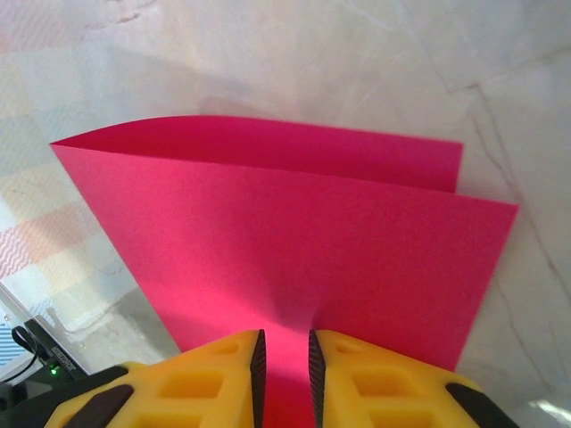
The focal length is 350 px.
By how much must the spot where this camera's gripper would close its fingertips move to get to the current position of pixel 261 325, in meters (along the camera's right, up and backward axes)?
(-0.007, 0.002, -0.011)

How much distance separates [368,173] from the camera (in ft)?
0.204

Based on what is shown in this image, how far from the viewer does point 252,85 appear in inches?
2.82

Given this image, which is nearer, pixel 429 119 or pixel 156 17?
pixel 429 119

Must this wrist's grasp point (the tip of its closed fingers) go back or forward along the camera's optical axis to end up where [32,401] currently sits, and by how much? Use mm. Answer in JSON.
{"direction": "forward", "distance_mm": 39}

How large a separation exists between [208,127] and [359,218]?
4.0cm

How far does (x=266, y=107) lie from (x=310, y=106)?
0.036 ft

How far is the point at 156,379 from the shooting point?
6.5 centimetres

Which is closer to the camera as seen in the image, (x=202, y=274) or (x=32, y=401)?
(x=202, y=274)

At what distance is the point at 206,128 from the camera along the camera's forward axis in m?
0.081

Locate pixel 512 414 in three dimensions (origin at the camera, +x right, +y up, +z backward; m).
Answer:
(0.046, -0.039, -0.069)

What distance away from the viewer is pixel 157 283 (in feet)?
0.395

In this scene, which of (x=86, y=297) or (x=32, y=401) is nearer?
(x=32, y=401)

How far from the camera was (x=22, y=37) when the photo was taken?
124mm

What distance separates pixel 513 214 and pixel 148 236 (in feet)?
0.302

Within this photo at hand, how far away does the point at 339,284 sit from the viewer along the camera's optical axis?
77 millimetres

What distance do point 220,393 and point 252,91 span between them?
58mm

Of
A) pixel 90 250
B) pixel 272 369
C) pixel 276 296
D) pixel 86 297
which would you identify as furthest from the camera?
pixel 86 297

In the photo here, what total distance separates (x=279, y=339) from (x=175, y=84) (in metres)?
0.075

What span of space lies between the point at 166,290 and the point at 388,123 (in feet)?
0.309

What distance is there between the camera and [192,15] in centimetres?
7.3

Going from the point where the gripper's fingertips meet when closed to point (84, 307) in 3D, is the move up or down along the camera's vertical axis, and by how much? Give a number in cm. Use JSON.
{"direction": "down", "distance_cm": 3.0}

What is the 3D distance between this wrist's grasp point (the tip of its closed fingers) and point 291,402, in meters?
0.039

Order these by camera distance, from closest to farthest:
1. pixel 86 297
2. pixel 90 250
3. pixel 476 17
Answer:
pixel 476 17 < pixel 90 250 < pixel 86 297

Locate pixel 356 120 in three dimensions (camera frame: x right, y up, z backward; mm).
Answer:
(13, 17, -61)

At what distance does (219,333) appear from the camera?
11.9 cm

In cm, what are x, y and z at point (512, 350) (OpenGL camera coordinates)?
(4.2, -2.5, -6.3)
